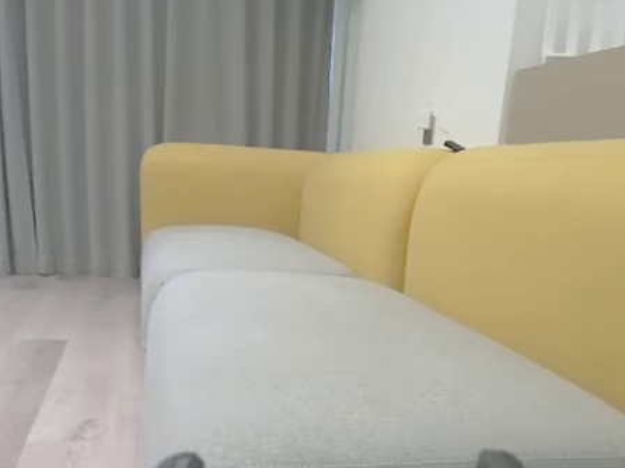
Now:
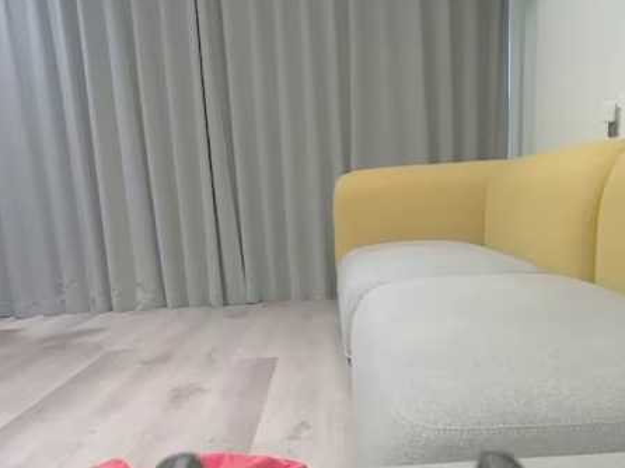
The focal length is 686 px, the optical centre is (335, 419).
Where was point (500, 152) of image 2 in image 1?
[319, 143]
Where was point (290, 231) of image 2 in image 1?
[92, 200]
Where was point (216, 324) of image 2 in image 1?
out of view
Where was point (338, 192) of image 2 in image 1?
[146, 164]
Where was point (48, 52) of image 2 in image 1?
out of view
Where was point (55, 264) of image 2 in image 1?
out of view
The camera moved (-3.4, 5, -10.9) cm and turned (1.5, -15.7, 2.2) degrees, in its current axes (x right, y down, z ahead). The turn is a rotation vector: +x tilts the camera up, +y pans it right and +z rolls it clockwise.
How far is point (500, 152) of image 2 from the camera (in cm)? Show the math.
Match in image 1: (319, 143)
Lens distortion: small
Without the rotation = (319, 143) rotated by (-1.5, 15.7, -2.2) degrees = (499, 153)
Parallax in x = 499 - 500 = -1 px, too small to triangulate
Estimated depth ≈ 372.6 cm
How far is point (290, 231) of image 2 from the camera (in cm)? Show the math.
Match in image 1: (92, 200)
Lens distortion: small
Without the rotation = (92, 200) rotated by (-1.5, 15.7, -2.2) degrees = (283, 237)
Parallax in x = 283 - 290 = -7 px, too small to triangulate
Estimated depth ≈ 382.4 cm
